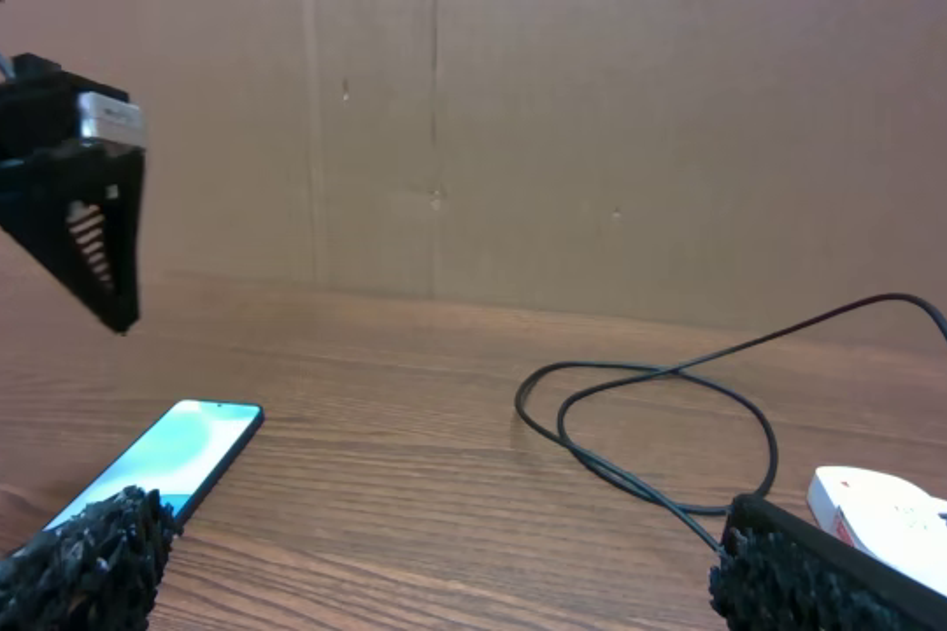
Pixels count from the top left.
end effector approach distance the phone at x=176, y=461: 23 cm.
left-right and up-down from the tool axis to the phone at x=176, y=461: Left 19 cm and down 18 cm.
